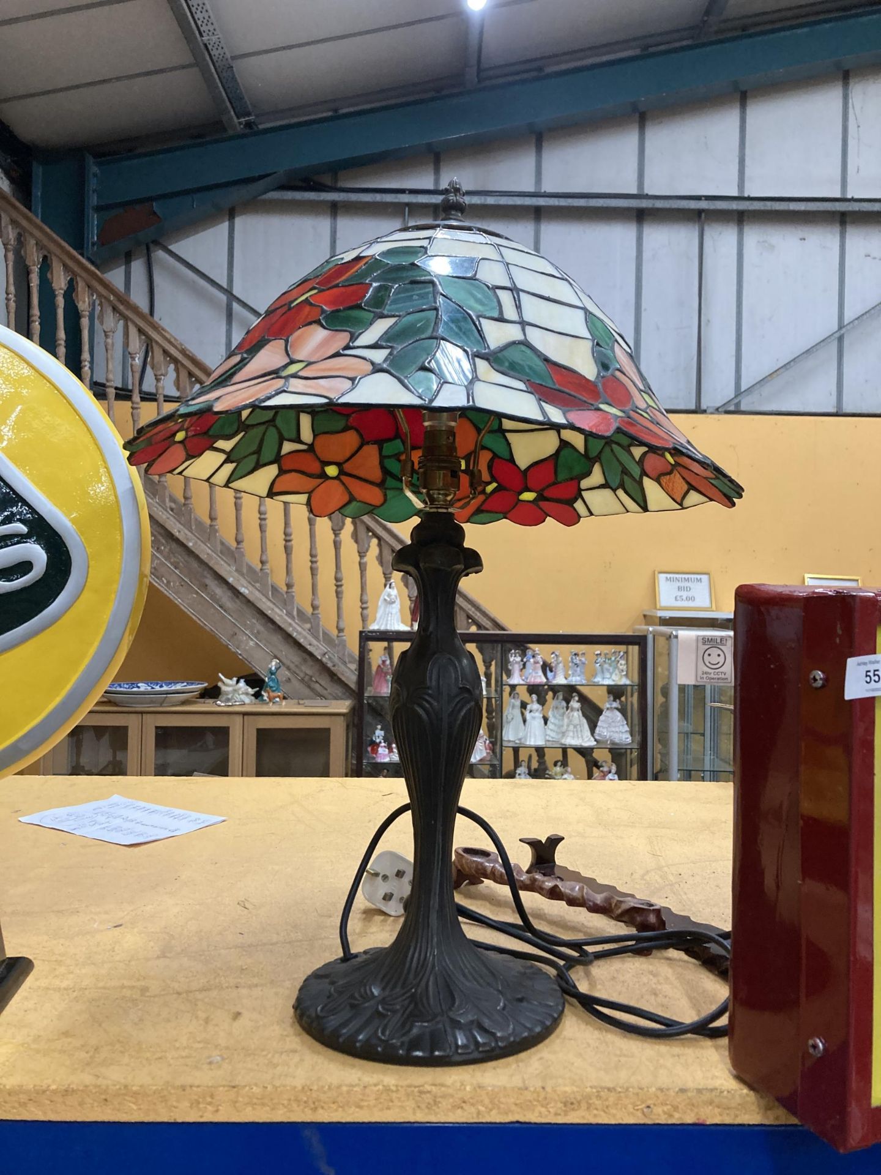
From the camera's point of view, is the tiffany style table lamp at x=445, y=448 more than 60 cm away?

Yes

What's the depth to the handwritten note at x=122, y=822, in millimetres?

1244 mm

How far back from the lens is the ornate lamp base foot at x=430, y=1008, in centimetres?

79.1 cm

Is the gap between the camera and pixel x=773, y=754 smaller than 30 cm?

No

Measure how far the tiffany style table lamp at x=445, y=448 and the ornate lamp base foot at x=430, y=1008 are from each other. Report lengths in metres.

0.395 m

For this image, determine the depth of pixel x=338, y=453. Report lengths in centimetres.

99.6 cm

